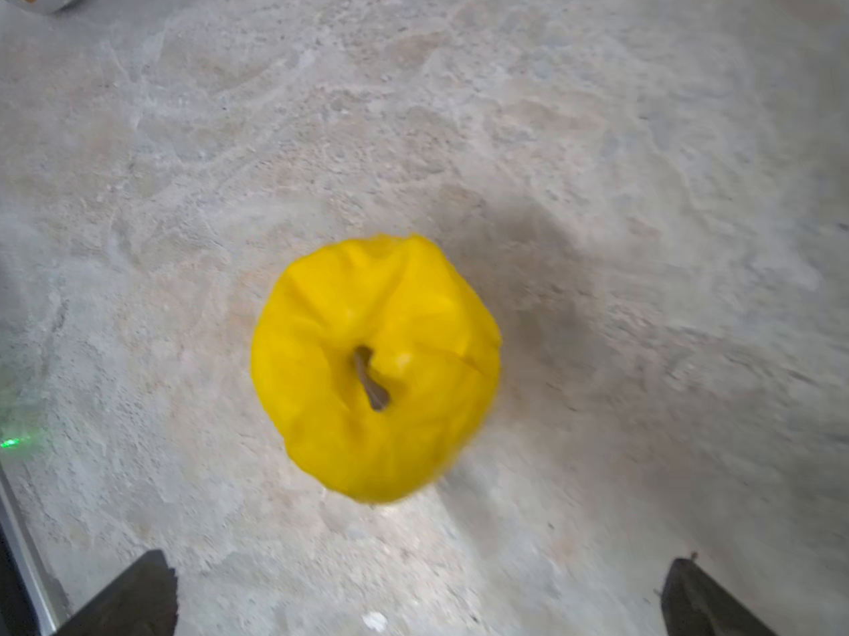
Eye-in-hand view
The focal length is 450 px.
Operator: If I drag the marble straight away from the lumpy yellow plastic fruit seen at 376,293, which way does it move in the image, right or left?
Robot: right
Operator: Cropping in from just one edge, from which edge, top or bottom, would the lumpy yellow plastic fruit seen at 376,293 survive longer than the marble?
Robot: top
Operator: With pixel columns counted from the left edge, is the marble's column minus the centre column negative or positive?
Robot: positive
